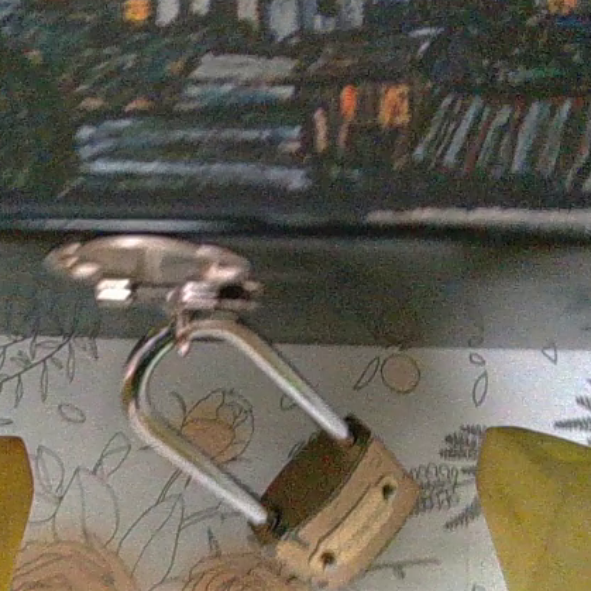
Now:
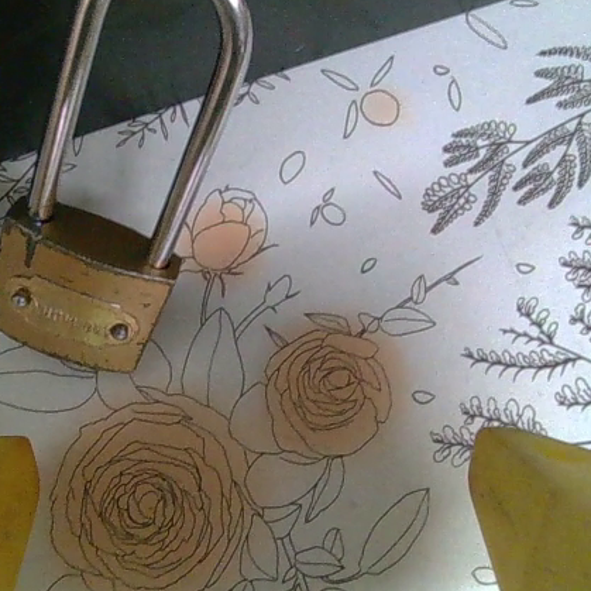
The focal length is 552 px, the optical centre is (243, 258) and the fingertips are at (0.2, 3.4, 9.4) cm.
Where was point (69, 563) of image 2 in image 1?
out of view
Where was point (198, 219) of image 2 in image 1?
[195, 408]
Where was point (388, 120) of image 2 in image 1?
[402, 388]
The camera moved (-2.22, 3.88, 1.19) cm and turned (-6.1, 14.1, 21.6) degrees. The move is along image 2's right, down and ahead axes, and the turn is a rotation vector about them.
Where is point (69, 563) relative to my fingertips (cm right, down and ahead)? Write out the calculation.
In image 1: out of view, so can't triangulate
Depth by eye ≈ 10.5 cm
Right of the camera = (x − centre x) × depth ÷ focal length = (69 − 243) × 10.5 ÷ 552 = -3.3 cm
Down from the camera = (y − centre y) × depth ÷ focal length = (563 − 258) × 10.5 ÷ 552 = 5.8 cm
From the fingertips = (right, down, depth) − fingertips = (-3.3, 5.8, 10.5) − (0.2, 3.4, 9.4) = (-3.5, 2.4, 1.1) cm
Between the fingers? no
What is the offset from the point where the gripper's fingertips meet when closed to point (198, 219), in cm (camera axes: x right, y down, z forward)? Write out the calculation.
In image 1: (195, 408)
Lens distortion: small
Corrected for the turn = (195, 408) rotated by (6.1, -14.1, -21.6) degrees = (109, 385)
Disparity in y = 385 − 219 = 166 px
Pixels from centre = 385 − 258 = 127 px
Depth = (focal length × move down − pixels from centre × move ahead) ÷ disparity = (552 × 3.88 − 127 × 1.19) ÷ 166 = (2141.76 − 151.13) ÷ 166 = 1990.63 ÷ 166 = 12.0 cm
Right of the camera = (x − centre x) × depth ÷ focal length = (198 − 243) × 12.0 ÷ 552 = -1.0 cm
Down from the camera = (y − centre y) × depth ÷ focal length = (219 − 258) × 12.0 ÷ 552 = -0.8 cm
From the fingertips = (right, down, depth) − fingertips = (-1.0, -0.8, 12.0) − (0.2, 3.4, 9.4) = (-1.2, -4.2, 2.6) cm
Between the fingers? no
